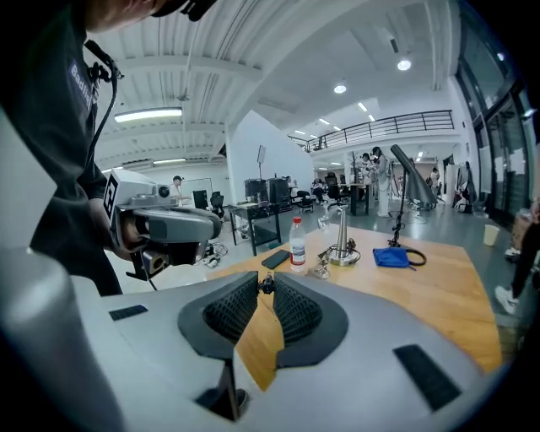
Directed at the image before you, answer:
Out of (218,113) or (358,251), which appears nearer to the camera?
(358,251)

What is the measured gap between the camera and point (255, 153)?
3.332 meters

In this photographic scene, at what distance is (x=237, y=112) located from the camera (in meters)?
2.067

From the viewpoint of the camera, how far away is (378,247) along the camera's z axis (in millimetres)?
552

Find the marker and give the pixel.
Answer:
(266, 283)

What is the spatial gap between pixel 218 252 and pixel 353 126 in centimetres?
646.6

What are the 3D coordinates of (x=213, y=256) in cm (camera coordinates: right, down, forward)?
(-99.0, 77.5, 211.1)

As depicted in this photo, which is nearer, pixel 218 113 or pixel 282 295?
pixel 282 295

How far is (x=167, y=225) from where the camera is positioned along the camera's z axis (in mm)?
112

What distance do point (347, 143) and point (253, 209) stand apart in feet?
17.991

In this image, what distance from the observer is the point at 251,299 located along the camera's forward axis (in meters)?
0.091

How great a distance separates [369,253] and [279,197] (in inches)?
126.10

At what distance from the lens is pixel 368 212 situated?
2.696 m

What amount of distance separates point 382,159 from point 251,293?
126.84 inches

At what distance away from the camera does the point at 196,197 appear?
278.6cm

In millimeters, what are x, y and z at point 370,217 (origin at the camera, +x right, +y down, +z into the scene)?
(2322, 84, 2441)

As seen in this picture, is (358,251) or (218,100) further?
(218,100)

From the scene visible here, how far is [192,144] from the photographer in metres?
3.570
